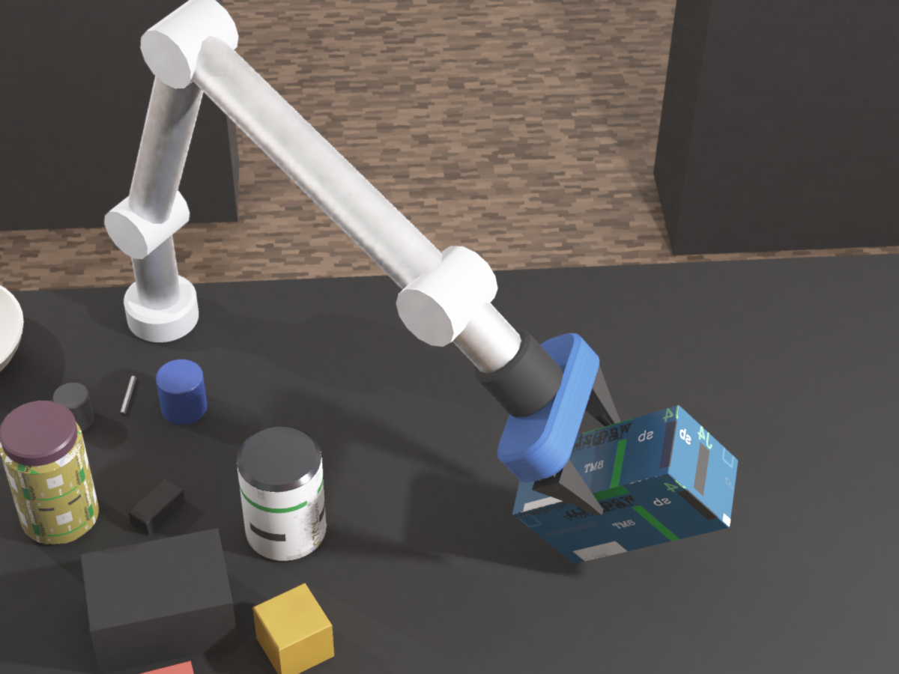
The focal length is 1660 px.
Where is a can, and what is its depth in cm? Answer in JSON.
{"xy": [282, 493], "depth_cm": 143.5}
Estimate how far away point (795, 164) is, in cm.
280.0
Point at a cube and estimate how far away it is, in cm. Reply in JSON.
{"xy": [294, 630], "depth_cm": 140.2}
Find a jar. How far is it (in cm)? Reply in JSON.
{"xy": [48, 472], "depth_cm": 144.1}
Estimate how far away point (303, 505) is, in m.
1.458
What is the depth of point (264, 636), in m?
1.421
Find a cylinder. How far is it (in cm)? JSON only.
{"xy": [76, 403], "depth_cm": 158.9}
